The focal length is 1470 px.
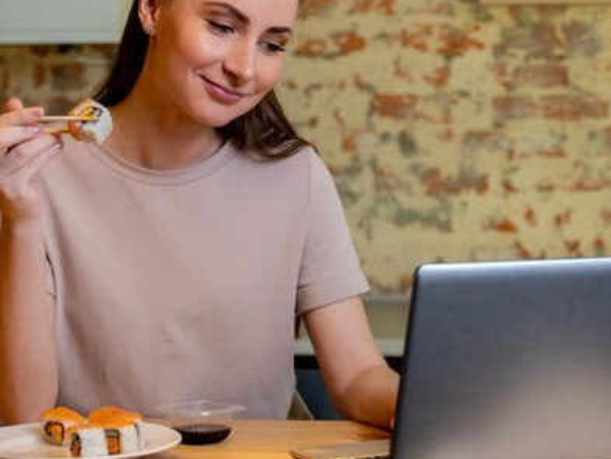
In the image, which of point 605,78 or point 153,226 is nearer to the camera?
point 153,226

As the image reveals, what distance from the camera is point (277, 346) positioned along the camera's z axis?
236 centimetres

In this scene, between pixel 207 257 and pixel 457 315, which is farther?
pixel 207 257

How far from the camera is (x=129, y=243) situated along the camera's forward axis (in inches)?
90.0

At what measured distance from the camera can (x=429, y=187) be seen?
3.84 metres

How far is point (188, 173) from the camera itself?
233cm

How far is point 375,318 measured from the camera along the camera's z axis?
3546mm

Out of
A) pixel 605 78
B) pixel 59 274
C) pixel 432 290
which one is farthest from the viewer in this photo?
pixel 605 78

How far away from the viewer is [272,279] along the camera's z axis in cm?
234

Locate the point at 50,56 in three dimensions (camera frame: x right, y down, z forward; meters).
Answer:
(-0.68, -0.46, 3.93)

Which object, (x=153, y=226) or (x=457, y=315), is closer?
(x=457, y=315)

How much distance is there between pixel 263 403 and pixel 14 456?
727 millimetres

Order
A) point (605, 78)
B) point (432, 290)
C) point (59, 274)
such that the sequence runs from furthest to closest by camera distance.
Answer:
point (605, 78) → point (59, 274) → point (432, 290)

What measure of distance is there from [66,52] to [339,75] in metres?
0.73

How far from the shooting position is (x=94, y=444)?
1.70 meters

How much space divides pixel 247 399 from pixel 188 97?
0.51 metres

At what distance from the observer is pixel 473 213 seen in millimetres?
3816

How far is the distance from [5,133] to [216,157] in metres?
0.61

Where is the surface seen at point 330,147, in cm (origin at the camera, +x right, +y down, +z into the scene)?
(7, -22, 385)

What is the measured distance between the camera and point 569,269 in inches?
61.8

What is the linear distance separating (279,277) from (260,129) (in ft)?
0.81

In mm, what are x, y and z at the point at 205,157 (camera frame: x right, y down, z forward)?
(-160, -115, 2361)

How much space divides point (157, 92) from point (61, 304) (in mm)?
359
